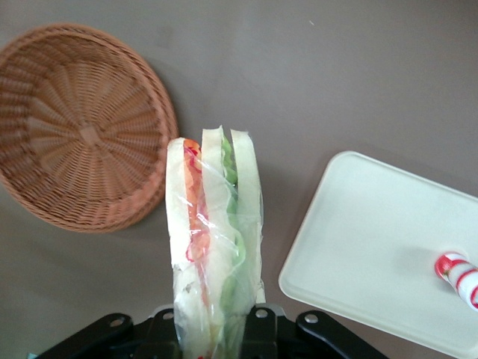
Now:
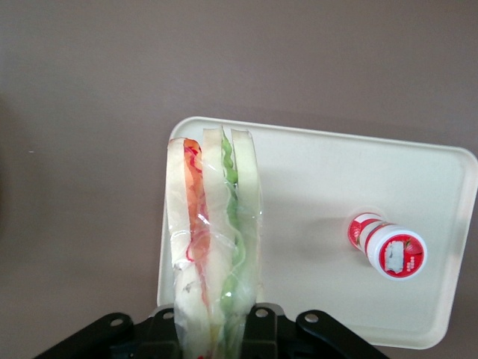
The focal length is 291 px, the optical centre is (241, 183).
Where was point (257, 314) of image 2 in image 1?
on the gripper
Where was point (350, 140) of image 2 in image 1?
[462, 197]
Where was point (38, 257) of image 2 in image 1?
hidden
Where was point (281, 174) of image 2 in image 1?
[400, 209]
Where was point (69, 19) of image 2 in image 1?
[277, 53]
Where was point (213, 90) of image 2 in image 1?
[370, 134]
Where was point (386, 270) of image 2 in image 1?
[473, 303]
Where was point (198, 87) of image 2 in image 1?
[359, 129]
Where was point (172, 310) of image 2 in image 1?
on the gripper
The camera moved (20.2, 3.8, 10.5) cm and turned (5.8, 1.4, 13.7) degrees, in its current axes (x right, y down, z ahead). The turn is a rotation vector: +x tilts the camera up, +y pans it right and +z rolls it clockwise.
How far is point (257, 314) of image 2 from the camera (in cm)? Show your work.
Same point in image 1: it moves with the camera, so can't triangulate
Depth by eye ≈ 11.5 cm
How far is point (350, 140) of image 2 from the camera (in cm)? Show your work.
Same point in image 1: (462, 197)
Lens distortion: small
Without the rotation = (462, 197) rotated by (-5.8, -1.4, -13.7) degrees = (452, 175)
Disparity in x = 452 - 350 = 102 px
Pixels from centre = 452 - 241 = 211 px
Depth = (focal length × move right - pixels from centre × move ahead) / disparity = (291 × 20.2 - 211 × 10.5) / 102 = (5878.2 - 2215.5) / 102 = 3662.7 / 102 = 35.9 cm
